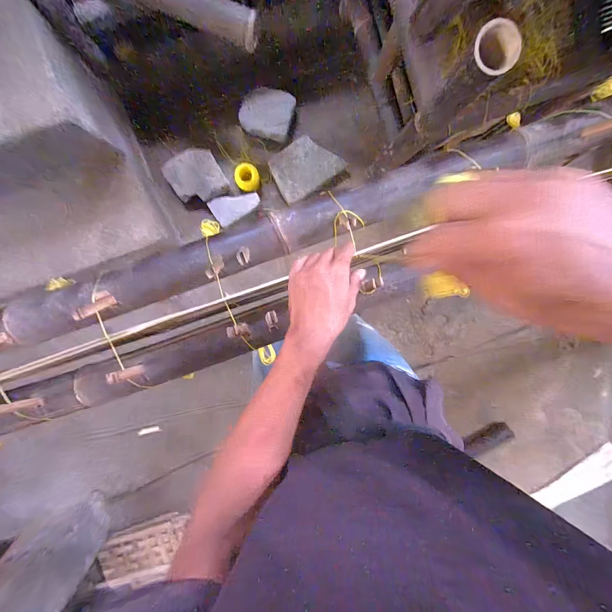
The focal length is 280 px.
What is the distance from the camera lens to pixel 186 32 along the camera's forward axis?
0.919m

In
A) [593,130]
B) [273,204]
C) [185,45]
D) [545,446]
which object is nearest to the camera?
[593,130]

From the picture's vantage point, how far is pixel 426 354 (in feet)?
4.655

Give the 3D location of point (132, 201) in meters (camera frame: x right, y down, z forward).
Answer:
(-0.649, -0.390, 1.065)

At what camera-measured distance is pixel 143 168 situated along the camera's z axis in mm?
1044

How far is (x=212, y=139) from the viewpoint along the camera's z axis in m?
1.103

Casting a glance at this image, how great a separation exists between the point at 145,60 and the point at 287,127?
500 millimetres

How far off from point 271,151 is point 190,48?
395 millimetres

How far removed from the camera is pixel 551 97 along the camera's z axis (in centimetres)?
75.9

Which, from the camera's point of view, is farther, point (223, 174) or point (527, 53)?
point (223, 174)

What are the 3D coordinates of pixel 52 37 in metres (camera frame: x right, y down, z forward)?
(-0.686, -0.726, 0.770)

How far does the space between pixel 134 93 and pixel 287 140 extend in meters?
0.537

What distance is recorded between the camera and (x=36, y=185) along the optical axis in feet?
2.966

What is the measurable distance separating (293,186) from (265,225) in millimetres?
899

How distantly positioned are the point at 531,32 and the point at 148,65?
1.121 metres

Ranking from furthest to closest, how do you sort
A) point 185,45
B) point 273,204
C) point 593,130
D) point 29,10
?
point 273,204, point 185,45, point 29,10, point 593,130

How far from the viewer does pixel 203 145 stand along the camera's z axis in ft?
3.604

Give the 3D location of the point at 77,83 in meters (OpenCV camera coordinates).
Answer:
(-0.676, -0.659, 0.842)

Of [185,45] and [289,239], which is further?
[185,45]

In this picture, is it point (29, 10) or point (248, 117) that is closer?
point (29, 10)

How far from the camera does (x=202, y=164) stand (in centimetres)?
112.8

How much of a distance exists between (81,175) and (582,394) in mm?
2485

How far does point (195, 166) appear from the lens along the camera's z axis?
1119mm
